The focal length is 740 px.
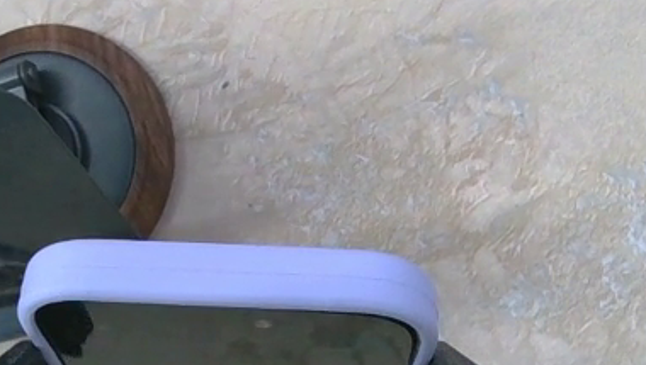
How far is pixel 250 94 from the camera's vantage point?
0.847 ft

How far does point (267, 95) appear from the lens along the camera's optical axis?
25.7 centimetres

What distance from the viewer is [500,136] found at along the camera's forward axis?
0.25 metres

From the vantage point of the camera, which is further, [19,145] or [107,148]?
[107,148]

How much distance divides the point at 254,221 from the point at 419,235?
0.181 feet

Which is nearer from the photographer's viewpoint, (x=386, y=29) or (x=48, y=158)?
(x=48, y=158)

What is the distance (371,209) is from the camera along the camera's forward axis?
0.25 m

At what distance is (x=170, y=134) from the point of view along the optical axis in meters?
0.26

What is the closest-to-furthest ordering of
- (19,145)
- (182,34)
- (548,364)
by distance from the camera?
1. (19,145)
2. (548,364)
3. (182,34)

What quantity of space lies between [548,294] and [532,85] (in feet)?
0.22

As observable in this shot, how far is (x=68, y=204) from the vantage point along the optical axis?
0.21 meters

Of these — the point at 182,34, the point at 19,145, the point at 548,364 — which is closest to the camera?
the point at 19,145

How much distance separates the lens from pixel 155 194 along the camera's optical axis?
0.25 meters

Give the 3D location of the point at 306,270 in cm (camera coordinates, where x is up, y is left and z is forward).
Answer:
(-1.5, 0.3, 12.2)

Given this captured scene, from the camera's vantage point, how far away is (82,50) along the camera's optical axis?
25.7cm

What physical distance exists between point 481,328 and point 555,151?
0.06 metres

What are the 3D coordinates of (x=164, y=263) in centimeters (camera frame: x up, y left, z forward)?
(-1.4, 2.7, 12.1)

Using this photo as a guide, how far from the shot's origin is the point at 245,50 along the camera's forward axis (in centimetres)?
26.0

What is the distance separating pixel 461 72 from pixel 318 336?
147 millimetres

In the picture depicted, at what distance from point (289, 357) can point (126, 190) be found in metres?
0.13

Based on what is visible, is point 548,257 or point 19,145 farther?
point 548,257

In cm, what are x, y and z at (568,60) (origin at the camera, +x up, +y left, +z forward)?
(3.8, -7.7, 25.1)

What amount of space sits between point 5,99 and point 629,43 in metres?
0.19
